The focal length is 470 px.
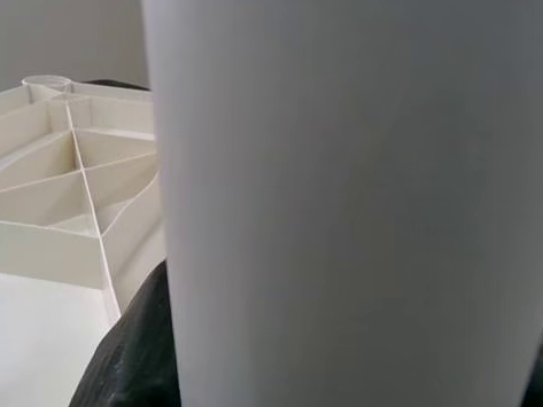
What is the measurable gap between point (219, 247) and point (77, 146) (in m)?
0.385

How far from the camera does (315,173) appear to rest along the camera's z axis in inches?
1.86

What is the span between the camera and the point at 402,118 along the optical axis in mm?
44

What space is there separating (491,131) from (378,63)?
0.043 feet

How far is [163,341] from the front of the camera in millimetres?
64

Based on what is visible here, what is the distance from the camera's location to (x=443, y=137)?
1.77 inches

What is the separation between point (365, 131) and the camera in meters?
0.045

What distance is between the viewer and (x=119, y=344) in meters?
0.064

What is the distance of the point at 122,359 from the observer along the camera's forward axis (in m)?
0.062

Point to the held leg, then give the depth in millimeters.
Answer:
[379, 218], 48 millimeters

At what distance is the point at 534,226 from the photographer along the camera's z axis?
0.168 feet

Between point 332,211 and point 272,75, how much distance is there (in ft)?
0.050

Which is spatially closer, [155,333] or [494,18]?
[494,18]

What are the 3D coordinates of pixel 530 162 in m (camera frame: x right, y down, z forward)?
(0.026, -0.004, 0.047)

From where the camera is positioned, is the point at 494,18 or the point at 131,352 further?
the point at 131,352

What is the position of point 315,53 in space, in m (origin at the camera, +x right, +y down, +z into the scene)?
(0.004, -0.014, 0.043)

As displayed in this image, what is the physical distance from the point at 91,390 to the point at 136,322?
0.034 feet
